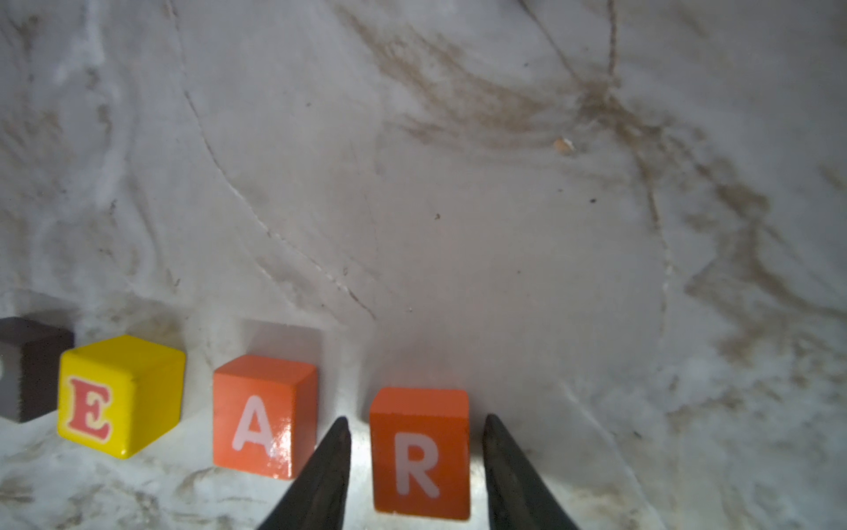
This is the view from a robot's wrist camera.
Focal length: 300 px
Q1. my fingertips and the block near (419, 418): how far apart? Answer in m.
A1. 0.012 metres

